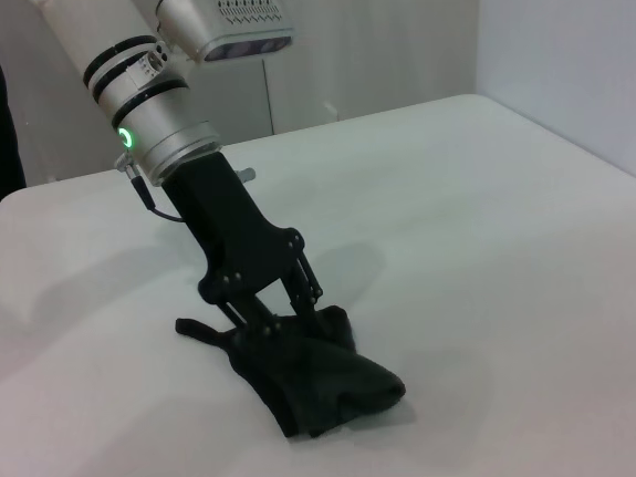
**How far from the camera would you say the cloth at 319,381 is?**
41.6 centimeters

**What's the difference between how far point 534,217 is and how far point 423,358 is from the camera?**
14.8 centimeters

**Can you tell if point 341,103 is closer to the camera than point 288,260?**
no

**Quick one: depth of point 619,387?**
43.4 centimeters

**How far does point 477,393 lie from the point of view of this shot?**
43.8 centimeters

